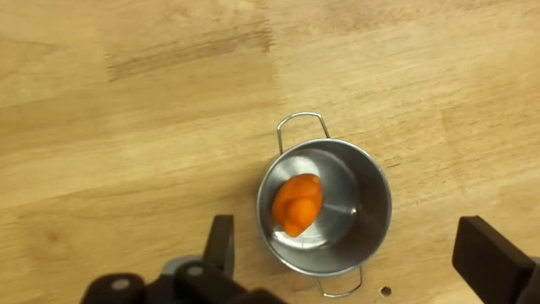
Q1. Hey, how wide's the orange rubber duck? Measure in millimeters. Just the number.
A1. 34

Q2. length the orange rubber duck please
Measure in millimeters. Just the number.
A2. 48

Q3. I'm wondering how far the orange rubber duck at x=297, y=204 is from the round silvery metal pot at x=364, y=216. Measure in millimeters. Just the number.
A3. 66

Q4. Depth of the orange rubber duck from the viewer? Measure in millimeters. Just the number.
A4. 298

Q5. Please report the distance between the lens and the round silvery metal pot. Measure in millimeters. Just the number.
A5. 331

